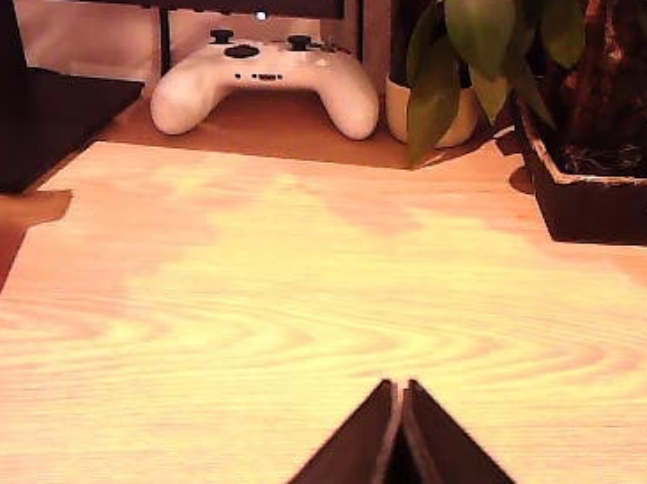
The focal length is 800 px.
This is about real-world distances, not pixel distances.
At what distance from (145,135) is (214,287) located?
0.20m

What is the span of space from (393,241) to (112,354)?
0.16m

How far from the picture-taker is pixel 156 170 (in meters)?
0.53

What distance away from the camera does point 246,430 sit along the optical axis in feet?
1.07

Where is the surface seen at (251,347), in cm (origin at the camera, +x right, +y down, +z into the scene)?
(-3.3, 4.8, 37.3)

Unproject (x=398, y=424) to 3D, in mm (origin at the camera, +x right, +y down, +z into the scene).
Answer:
(11, 26, 112)

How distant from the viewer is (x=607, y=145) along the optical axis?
0.49 m

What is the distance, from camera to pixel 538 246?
1.456 ft

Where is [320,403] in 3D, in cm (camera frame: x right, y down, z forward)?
(-0.1, 6.8, 34.0)

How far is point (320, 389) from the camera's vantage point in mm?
347

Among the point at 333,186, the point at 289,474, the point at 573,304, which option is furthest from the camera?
the point at 333,186

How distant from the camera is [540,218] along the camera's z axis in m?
0.47

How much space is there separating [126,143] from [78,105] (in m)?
0.07

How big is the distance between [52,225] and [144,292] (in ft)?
0.30

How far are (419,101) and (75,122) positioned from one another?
0.799 ft

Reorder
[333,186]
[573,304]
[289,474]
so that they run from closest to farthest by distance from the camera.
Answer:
[289,474] < [573,304] < [333,186]

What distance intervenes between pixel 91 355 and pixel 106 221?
12.0 cm

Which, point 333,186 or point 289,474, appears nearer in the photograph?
point 289,474

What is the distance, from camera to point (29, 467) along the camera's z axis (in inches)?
12.39

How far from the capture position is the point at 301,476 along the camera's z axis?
3.86 inches

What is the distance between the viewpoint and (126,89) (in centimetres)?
63.5

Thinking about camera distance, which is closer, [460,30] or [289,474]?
[289,474]
